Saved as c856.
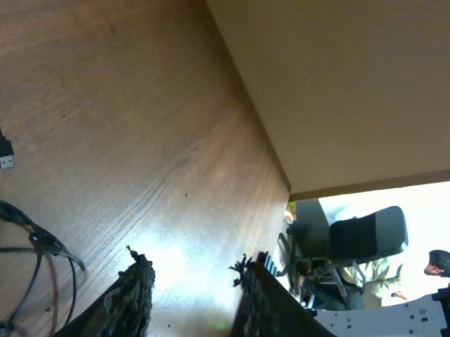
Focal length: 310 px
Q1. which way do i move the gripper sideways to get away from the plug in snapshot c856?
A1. Right

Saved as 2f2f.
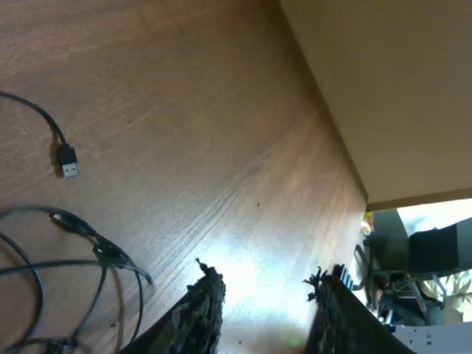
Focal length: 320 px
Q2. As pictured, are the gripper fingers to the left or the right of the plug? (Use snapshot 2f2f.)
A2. Right

